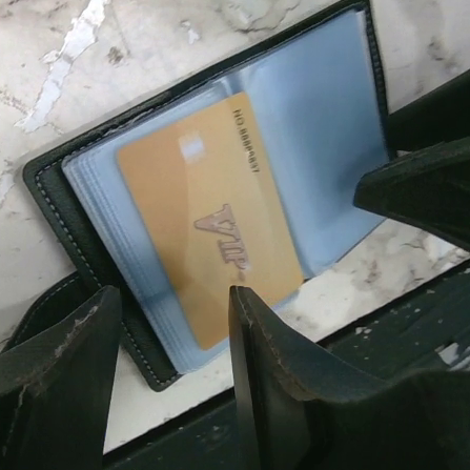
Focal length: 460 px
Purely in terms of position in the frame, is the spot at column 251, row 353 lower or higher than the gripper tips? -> lower
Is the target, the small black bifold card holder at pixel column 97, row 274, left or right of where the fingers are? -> left
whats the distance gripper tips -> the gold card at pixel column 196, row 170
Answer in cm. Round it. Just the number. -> 4
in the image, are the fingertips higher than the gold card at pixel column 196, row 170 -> no
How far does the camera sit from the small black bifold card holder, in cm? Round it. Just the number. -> 16
